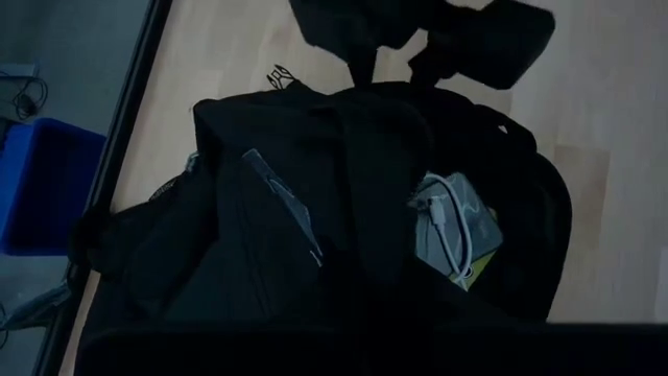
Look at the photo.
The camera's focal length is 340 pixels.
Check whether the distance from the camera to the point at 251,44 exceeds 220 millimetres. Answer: yes
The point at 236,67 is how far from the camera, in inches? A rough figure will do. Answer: The point at 236,67 sits about 18 inches away.
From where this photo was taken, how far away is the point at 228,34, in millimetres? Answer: About 461 millimetres.
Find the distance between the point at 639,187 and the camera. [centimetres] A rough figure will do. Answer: I'd estimate 29 centimetres.
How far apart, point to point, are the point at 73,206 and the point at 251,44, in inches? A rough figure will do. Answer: Looks like 46 inches.
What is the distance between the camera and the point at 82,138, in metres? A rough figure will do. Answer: It's 1.23 metres away.
